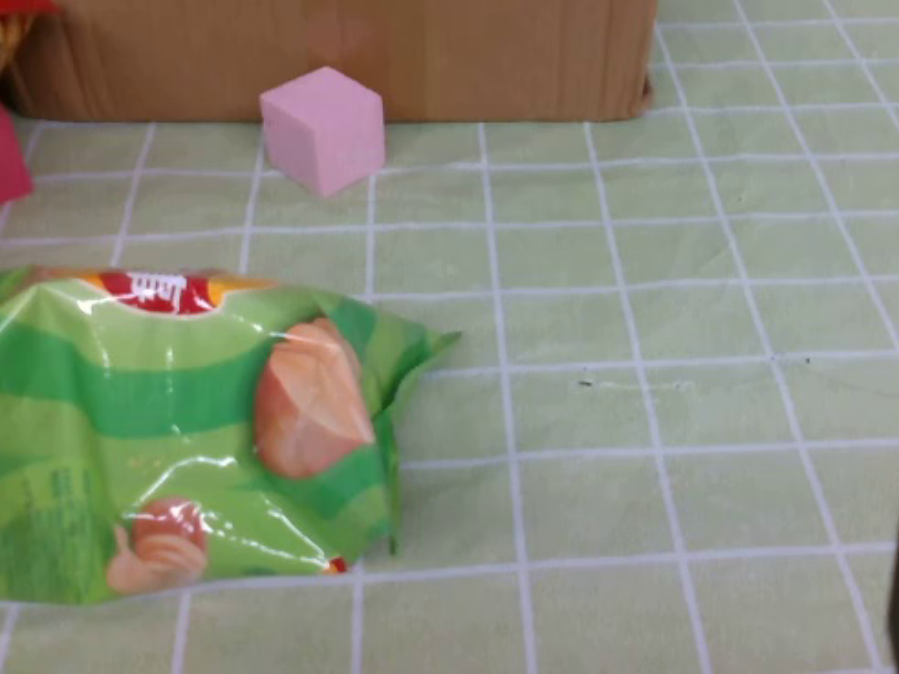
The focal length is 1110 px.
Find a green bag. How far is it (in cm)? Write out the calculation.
Position in the image: (140, 427)
Endpoints: (202, 576), (208, 272)
Size in pixels = √((208 - 202)² + (576 - 272)²) = 304 px
Real size ≈ 8.9 cm
Depth = focal length × real size / size in pixels = 1110 × 8.9 / 304 = 32.5 cm
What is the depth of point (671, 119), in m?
0.521
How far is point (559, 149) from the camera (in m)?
0.501
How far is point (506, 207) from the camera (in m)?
0.468
